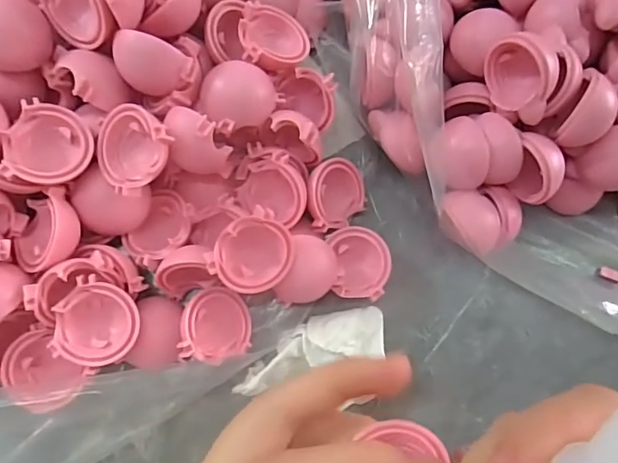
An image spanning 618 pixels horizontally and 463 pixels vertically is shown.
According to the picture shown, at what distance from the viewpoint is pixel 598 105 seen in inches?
7.12

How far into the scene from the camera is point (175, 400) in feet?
0.64

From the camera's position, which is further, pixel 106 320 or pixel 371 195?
pixel 371 195

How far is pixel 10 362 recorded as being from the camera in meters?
0.18

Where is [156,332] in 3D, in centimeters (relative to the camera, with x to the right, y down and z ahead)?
(-5.9, 3.9, 19.1)

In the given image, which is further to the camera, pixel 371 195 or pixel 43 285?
pixel 371 195

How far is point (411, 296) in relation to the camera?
220 mm

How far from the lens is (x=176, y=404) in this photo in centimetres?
19.6

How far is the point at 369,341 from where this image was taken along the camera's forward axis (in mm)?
203

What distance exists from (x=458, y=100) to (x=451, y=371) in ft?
0.38

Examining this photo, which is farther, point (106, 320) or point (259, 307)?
point (259, 307)

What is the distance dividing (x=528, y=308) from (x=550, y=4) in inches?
5.09

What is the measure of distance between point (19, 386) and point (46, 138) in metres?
0.09

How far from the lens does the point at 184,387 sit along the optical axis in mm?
197

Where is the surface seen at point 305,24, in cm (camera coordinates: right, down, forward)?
(-0.2, -9.5, 22.3)

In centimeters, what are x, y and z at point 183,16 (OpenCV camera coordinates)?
(-4.8, -8.3, 19.0)

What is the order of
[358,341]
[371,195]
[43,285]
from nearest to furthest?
1. [43,285]
2. [358,341]
3. [371,195]

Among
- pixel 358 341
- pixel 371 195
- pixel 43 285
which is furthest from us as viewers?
pixel 371 195

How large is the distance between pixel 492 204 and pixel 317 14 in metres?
0.12

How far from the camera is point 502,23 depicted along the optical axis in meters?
0.20

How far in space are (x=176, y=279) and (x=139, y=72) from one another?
0.264ft

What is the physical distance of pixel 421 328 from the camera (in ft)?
0.71
